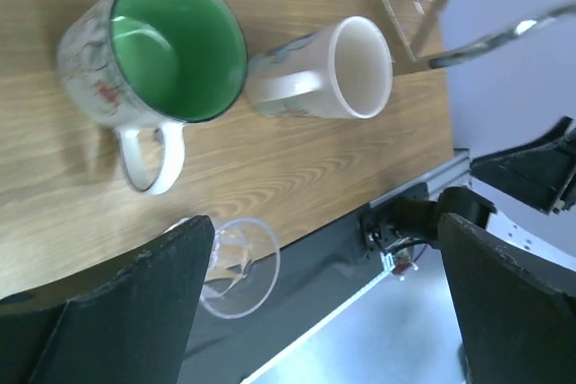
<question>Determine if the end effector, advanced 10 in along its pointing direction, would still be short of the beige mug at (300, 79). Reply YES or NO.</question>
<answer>NO</answer>
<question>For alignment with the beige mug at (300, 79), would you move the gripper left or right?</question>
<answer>Easy: left.</answer>
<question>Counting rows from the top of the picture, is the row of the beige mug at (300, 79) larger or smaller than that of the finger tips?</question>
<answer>The row number is smaller for the beige mug at (300, 79).</answer>
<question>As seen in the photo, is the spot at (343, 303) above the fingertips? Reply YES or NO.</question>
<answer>NO.</answer>
